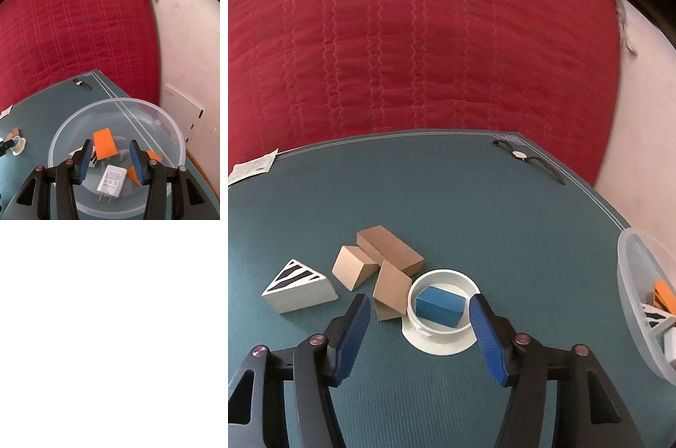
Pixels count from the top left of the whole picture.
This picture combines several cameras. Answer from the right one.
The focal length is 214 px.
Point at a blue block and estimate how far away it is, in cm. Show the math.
Position in the image: (439, 306)
Edges: (415, 299), (463, 313)
Size in the image = √((463 − 415)² + (313 − 299)²) = 50 px
Physical size ≈ 3.2 cm
Depth = focal length × physical size ÷ size in the image = 214 × 3.2 ÷ 50 = 13.7 cm
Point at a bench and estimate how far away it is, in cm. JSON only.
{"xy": [455, 193], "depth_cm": 26.6}
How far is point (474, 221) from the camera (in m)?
0.229
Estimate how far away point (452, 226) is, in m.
0.222
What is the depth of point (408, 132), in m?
0.444
